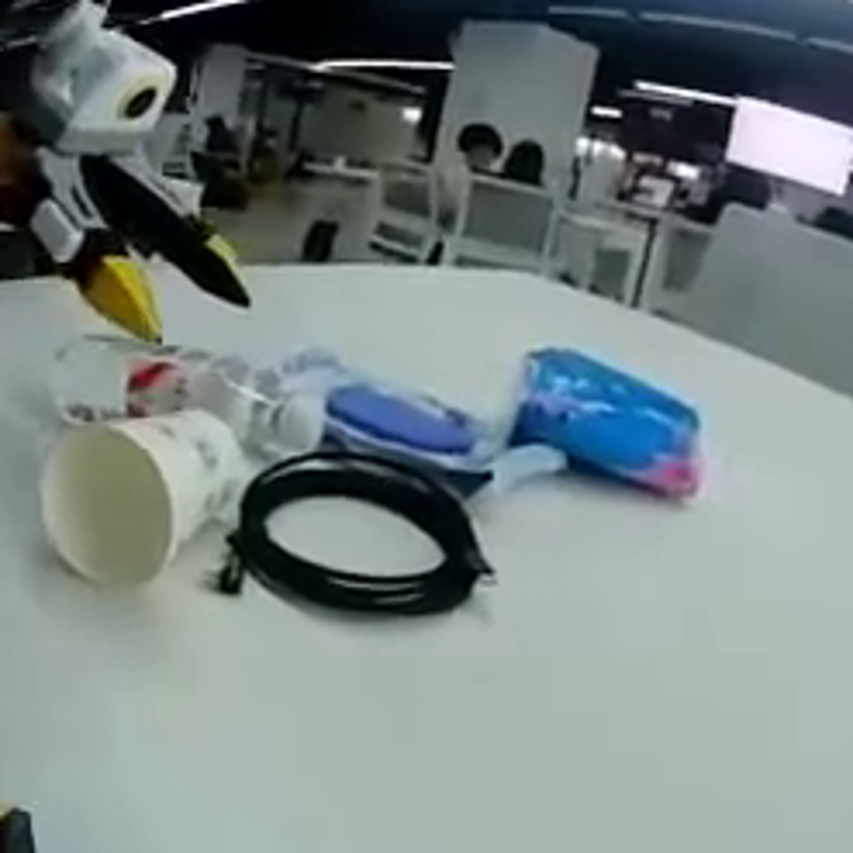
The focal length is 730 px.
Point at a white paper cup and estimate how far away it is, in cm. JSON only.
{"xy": [132, 485], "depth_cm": 28.8}
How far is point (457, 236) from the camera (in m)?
3.128
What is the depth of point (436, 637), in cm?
31.2
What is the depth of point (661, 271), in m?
3.033
